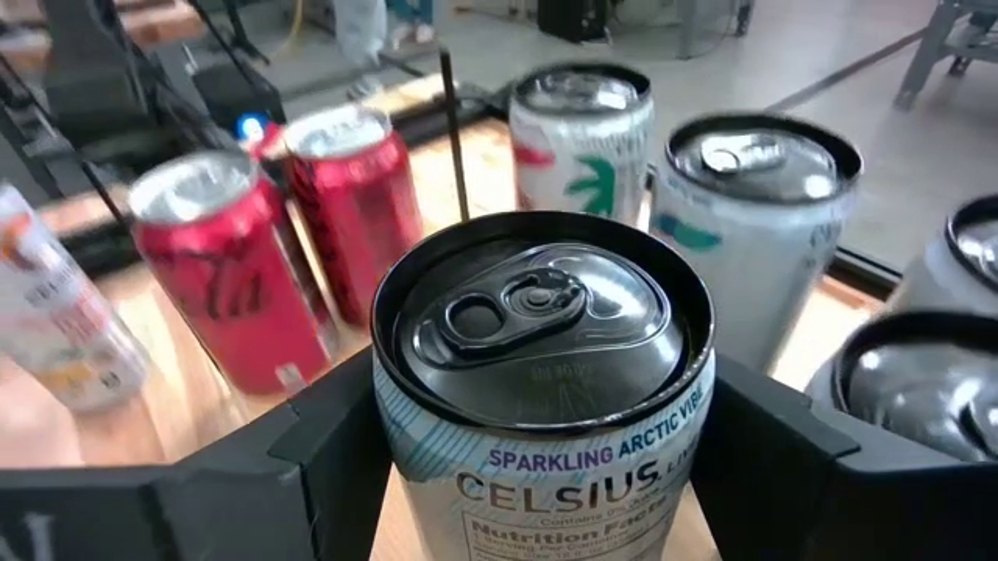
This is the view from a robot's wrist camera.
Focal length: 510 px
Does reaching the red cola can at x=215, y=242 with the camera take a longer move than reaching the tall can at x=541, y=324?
yes
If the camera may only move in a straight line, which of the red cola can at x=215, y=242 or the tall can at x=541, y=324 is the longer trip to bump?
the red cola can
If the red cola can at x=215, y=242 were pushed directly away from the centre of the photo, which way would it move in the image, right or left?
left
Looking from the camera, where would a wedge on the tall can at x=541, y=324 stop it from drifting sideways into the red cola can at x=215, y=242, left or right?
left
